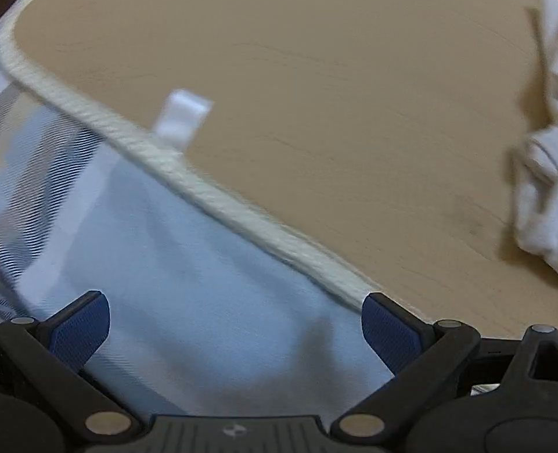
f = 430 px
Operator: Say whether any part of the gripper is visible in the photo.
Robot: Yes, it's visible.
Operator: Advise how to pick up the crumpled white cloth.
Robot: Pinch a raised fold and lift gently.
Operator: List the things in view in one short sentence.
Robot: There is a tan surface with a pale edge and a small white tag, light blue fabric, a striped area, crumpled white cloth and a dark gripper with blue pads.
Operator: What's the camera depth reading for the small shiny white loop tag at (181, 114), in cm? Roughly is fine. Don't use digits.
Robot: twenty-three centimetres
